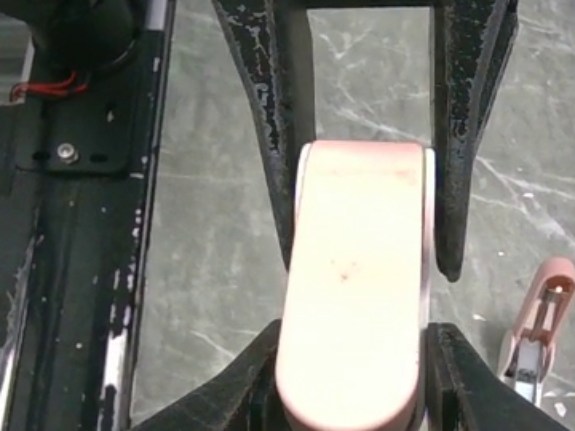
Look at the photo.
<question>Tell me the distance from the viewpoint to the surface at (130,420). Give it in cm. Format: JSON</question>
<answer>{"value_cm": 40.8}</answer>
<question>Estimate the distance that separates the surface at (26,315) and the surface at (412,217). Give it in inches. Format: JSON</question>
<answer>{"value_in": 14.1}</answer>
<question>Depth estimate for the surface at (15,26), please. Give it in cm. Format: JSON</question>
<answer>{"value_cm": 50.7}</answer>
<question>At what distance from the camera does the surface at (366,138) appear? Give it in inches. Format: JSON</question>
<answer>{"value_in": 18.8}</answer>
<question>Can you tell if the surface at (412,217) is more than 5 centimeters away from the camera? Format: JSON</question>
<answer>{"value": true}</answer>
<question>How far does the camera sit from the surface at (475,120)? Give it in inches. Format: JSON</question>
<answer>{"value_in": 5.5}</answer>
